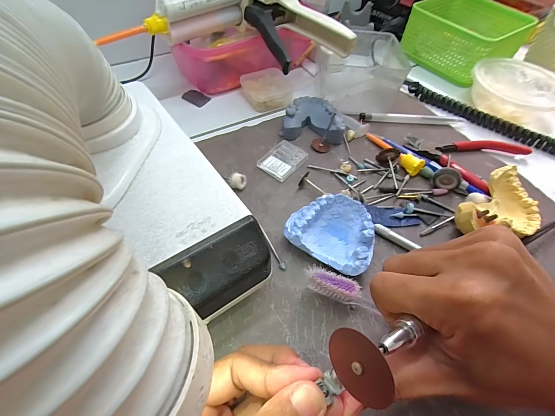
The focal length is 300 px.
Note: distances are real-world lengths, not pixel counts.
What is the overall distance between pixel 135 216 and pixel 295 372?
0.412ft

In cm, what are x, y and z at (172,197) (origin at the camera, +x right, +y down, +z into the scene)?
(-6.8, -0.7, 19.5)

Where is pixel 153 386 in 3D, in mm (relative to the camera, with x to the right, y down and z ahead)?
(-32, 46, 79)

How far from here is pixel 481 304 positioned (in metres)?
0.124

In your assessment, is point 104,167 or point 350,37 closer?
point 104,167

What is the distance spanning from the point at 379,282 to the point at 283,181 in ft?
0.515

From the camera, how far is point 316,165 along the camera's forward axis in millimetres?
312

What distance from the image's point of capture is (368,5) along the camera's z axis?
1.593 ft

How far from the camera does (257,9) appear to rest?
33.5 cm

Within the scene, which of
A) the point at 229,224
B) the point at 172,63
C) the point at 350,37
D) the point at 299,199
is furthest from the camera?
the point at 172,63

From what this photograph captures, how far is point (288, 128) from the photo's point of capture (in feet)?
1.065

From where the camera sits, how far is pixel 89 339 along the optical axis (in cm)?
6.5

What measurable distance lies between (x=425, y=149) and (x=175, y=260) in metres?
0.284

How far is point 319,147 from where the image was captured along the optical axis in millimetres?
326

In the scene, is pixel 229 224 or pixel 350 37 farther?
pixel 350 37

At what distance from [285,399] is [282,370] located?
0.042 ft

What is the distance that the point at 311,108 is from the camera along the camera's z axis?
13.55 inches

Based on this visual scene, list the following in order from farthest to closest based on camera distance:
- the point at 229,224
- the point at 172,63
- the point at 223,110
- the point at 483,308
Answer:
the point at 172,63 → the point at 223,110 → the point at 229,224 → the point at 483,308

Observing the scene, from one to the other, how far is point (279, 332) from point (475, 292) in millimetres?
130

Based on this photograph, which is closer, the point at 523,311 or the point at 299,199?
the point at 523,311

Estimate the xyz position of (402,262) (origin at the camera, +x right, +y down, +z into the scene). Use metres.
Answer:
(0.070, 0.031, 0.170)

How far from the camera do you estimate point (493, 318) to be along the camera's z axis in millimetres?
125

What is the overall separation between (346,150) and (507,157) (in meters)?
0.178
